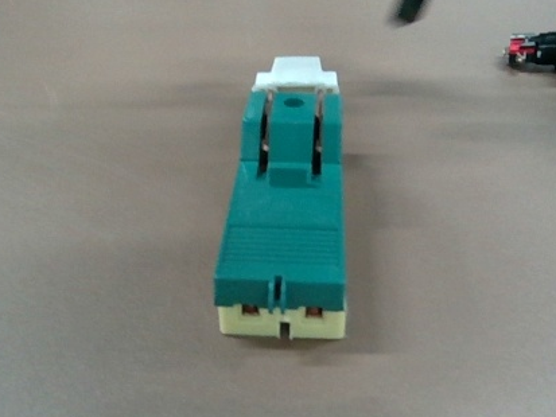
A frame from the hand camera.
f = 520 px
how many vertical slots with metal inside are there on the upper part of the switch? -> there are two slots.
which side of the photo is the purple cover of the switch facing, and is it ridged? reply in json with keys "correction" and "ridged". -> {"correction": "the switch's cover is green, not purple, and it faces up towards the camera", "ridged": true}
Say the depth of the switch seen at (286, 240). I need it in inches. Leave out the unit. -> 7.0
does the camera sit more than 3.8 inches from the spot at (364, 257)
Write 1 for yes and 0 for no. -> 1
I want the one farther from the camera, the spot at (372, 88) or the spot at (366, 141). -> spot at (372, 88)
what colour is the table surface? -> the surface is a brownish grey.
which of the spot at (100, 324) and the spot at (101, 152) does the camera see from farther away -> spot at (101, 152)
